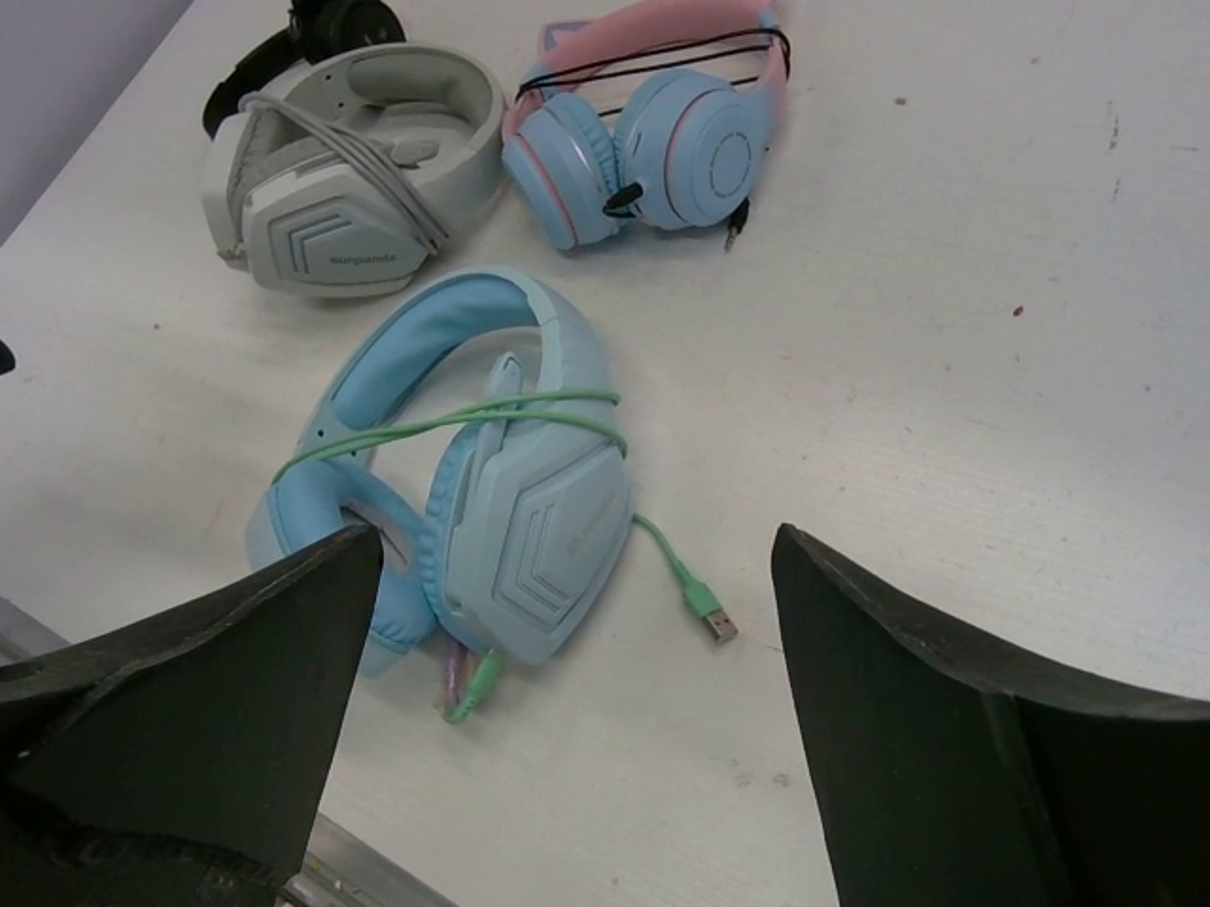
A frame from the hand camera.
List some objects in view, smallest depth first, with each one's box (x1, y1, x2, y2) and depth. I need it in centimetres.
light blue headphones: [246, 266, 633, 663]; 29.9 cm
pink and blue headphones: [503, 0, 788, 249]; 37.1 cm
white headphones: [202, 43, 505, 297]; 40.4 cm

